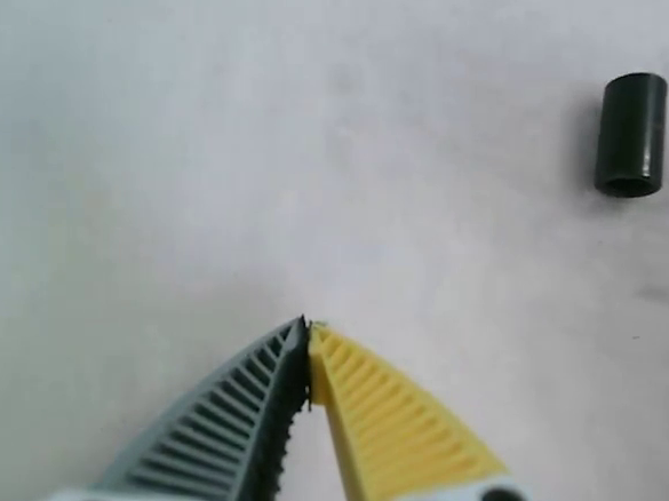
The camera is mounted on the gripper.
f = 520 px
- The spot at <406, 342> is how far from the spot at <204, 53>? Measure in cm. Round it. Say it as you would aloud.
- Fourteen centimetres.
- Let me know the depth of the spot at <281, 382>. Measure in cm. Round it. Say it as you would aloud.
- Eleven centimetres.
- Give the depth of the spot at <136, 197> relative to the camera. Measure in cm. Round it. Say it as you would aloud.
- Nineteen centimetres.
